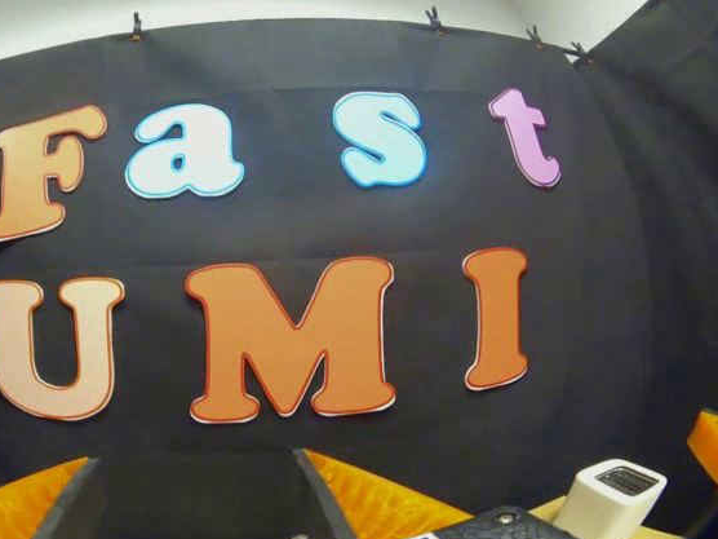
am i right that the spot at 230,516 is further from camera than the spot at 222,146
Yes or no? Answer: Yes.
Are the camera and the spot at 40,306 separated by more than 10 in? Yes or no? Answer: Yes.
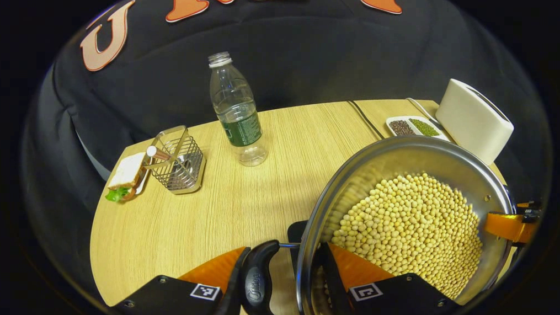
am i right that the steel pot near 350,183 is further from camera than the spot at 261,271
Yes or no? Answer: Yes.
Are the camera and the spot at 337,218 separated by more than 10 in? Yes or no? Answer: No.
